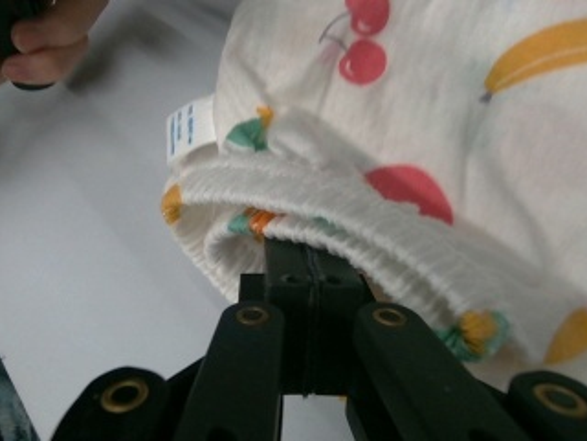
real distance point x=43, y=407 to point x=276, y=157 (centimeters) = 15.3
more distant of point x=43, y=407 / point x=276, y=157 = point x=43, y=407
camera range to point x=463, y=65 (centimeters) = 13.3
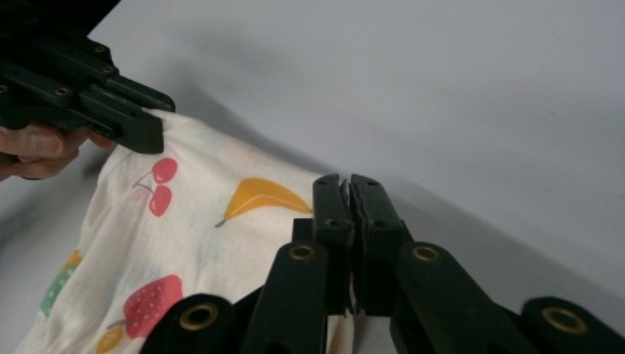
real distance point x=512, y=120 to point x=136, y=33 (centimeters) = 41.2
more distant of point x=53, y=338 / point x=95, y=230 = point x=95, y=230
camera range to point x=261, y=61 (centimeters) = 22.6
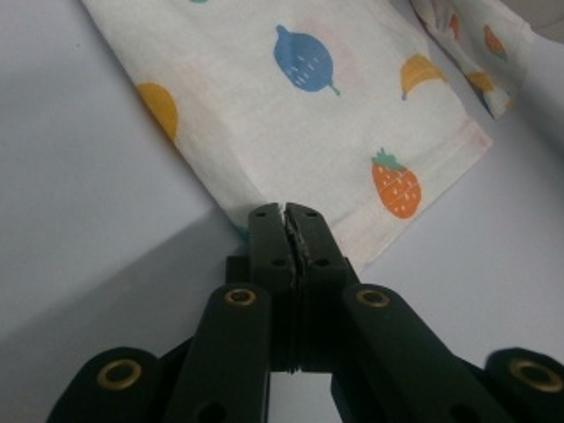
real distance point x=50, y=74 to point x=178, y=189 (centimeters) = 4.6
more distant of point x=519, y=59 / point x=455, y=282 = point x=519, y=59
camera range to point x=326, y=200 (centimeters) = 13.3
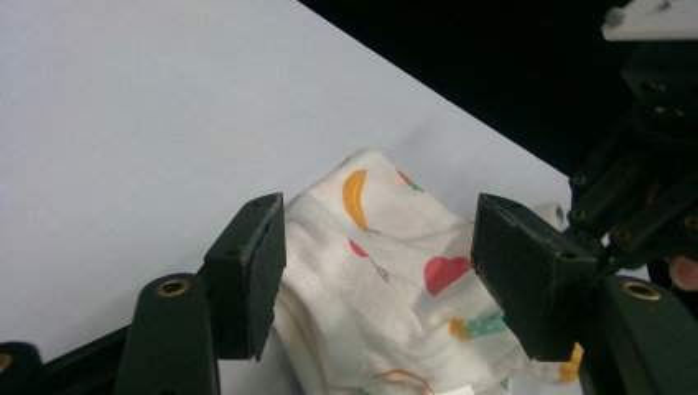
real distance point x=58, y=270 to point x=83, y=25 (centimeters) = 19.4
more distant of point x=234, y=206 / point x=223, y=73 = point x=223, y=73
camera range to point x=466, y=127 (centimeters) = 38.4
